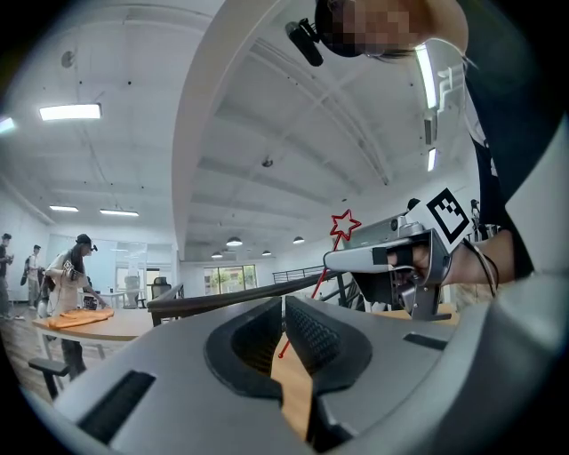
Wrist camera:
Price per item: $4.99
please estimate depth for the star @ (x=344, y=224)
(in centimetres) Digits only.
632
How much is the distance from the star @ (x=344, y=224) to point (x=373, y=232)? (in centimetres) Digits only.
156
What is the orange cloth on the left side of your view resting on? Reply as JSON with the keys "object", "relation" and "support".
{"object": "orange cloth", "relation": "on", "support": "table"}
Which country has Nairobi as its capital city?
Kenya
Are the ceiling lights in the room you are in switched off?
No, the ceiling lights are on.
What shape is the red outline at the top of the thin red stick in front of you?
A five-pointed star
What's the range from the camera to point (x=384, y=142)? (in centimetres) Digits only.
266
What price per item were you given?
$4.99
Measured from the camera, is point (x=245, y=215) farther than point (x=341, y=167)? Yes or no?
yes
